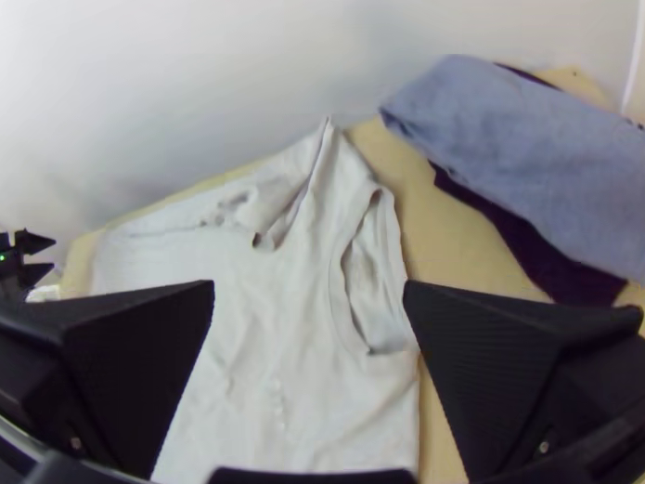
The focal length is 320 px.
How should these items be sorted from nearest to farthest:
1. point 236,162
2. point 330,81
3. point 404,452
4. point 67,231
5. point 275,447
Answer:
point 404,452
point 275,447
point 330,81
point 236,162
point 67,231

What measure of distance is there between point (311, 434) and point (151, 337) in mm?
276

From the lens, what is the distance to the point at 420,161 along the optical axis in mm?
365

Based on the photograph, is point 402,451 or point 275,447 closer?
point 402,451

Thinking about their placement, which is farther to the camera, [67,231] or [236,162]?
[67,231]

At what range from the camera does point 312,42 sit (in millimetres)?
398

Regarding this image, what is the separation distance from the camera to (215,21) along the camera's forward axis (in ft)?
1.160

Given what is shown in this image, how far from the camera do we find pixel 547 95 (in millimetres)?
245

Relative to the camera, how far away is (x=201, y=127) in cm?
52.3

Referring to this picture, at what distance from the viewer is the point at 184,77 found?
0.429 meters

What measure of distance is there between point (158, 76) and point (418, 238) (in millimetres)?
463

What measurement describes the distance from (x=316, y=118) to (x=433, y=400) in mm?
461

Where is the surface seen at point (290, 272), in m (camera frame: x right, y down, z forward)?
(-0.038, 0.037, 0.377)

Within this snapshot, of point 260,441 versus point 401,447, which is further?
point 260,441

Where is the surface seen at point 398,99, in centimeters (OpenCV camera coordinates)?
(8.1, -14.7, 30.3)

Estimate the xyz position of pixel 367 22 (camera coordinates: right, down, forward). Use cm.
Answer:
(6.6, -30.8, 37.1)

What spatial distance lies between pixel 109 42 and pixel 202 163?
0.309 meters

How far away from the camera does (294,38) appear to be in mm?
391

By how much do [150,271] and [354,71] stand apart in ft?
1.554

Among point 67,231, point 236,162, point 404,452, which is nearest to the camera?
point 404,452

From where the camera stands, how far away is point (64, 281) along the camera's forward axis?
0.654 metres

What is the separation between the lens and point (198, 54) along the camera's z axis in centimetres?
39.7

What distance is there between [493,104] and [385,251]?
7.48 inches
